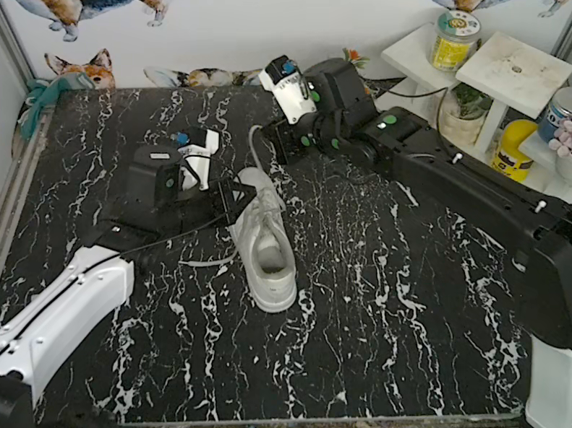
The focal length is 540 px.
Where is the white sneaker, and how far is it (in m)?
(263, 232), 0.899 m
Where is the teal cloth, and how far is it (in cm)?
(42, 92), 120.7 cm
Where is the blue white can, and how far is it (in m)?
(565, 102), 0.872 m
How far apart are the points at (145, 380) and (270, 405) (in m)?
0.197
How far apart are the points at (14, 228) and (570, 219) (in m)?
0.924
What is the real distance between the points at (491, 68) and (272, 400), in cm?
66.0
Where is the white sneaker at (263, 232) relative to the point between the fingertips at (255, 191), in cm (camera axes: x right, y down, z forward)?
1.1, 7.5, 7.4
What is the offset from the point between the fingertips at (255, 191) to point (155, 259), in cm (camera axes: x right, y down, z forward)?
-11.3, 6.0, -18.9
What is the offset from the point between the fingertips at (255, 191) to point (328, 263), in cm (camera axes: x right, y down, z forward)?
12.6, 14.4, 13.8
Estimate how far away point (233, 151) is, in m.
1.124
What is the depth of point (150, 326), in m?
0.891
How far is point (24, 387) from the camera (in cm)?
42.3
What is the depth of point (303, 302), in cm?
91.6
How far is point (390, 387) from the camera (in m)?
0.830
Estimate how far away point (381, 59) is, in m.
1.081
